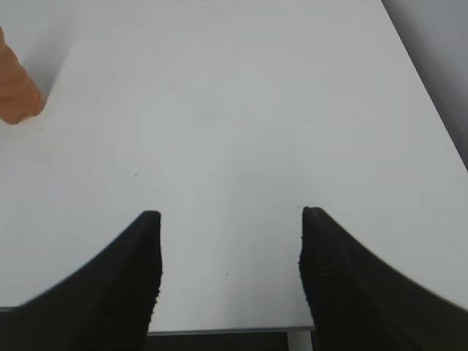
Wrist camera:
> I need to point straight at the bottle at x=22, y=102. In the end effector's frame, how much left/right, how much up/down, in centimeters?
24.2 cm to the left, 4.0 cm down
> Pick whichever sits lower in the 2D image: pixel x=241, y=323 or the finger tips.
Pixel x=241, y=323
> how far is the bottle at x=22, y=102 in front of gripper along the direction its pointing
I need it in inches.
Roughly 12.8 in
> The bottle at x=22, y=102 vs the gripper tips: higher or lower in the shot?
Higher
